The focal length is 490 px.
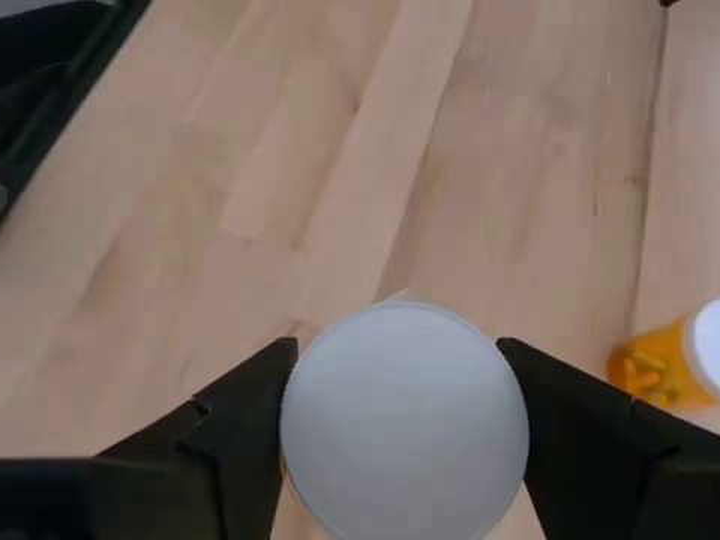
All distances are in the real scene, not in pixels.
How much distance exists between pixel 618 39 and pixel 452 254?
217mm

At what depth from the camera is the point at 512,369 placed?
0.304 ft

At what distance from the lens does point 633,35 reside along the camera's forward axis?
347 mm

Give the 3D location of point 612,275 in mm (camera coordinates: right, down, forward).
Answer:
(143, 3, 275)

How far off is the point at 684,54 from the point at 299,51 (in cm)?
27.3

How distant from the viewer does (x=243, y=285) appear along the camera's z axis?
0.818ft

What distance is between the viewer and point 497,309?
0.851 ft

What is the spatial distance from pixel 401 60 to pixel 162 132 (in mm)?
156

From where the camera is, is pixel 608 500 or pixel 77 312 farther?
pixel 77 312

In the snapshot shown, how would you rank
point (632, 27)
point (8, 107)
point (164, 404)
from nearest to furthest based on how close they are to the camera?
point (164, 404) < point (8, 107) < point (632, 27)

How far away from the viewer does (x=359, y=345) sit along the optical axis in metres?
0.094

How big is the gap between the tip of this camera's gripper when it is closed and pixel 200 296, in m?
0.163

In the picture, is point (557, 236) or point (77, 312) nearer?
point (77, 312)

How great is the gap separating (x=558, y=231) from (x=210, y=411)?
10.06 inches

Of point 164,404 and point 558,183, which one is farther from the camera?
point 558,183

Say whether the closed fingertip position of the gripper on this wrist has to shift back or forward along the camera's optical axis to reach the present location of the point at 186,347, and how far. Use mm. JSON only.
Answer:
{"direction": "forward", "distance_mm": 126}

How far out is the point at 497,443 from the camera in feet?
0.294

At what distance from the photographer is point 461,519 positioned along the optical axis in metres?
0.086

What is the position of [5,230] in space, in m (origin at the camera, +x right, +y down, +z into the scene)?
(-0.182, -0.020, 0.246)

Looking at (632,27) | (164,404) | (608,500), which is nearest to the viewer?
(608,500)

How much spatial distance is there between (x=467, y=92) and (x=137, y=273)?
0.225 metres

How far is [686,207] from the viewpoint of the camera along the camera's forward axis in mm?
297

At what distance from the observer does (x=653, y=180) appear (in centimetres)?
30.2

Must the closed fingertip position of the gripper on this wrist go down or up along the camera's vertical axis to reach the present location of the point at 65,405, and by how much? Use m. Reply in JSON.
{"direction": "down", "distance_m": 0.043}

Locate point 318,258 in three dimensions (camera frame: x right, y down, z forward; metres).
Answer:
(-0.022, -0.006, 0.259)

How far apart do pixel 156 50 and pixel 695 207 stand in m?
0.346

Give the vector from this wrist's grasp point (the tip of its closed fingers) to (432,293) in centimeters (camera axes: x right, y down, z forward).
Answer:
(2.9, -0.7, 15.0)
